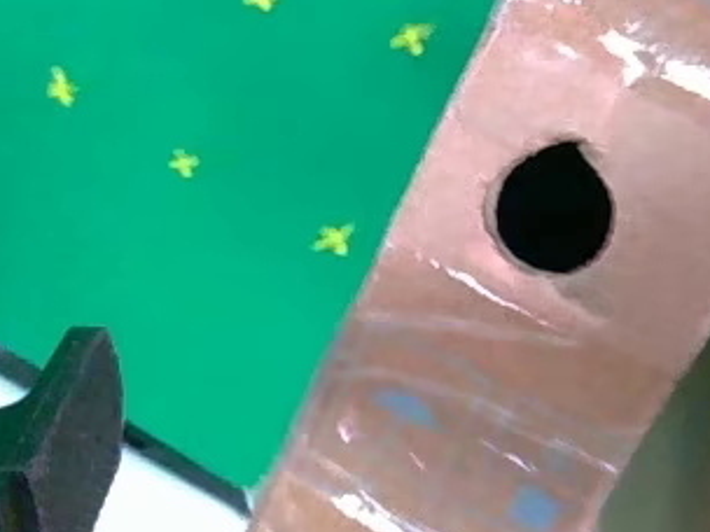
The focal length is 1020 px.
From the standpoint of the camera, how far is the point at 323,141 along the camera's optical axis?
41.5 centimetres

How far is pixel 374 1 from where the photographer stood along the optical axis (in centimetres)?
39.3

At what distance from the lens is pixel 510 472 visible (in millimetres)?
167

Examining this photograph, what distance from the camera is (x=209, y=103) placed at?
42.4 centimetres

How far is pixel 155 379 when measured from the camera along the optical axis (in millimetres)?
467

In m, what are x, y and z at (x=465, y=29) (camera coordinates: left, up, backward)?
(-0.042, 0.089, -0.387)

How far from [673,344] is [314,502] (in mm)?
68

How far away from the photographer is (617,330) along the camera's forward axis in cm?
15.7

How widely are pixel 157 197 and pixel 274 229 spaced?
0.178 ft

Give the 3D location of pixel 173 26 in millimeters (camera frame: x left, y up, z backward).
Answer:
(73, 97, -419)

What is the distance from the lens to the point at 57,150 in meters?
0.450

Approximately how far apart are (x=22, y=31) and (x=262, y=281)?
5.81 inches

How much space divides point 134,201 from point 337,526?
29.2 cm

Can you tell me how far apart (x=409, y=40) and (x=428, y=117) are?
0.099 ft

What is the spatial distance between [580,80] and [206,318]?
0.321 m

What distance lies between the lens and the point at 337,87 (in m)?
0.407

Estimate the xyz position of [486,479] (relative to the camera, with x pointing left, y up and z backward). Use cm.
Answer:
(-2.2, -3.6, -16.9)

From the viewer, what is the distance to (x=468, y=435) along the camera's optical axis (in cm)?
16.8
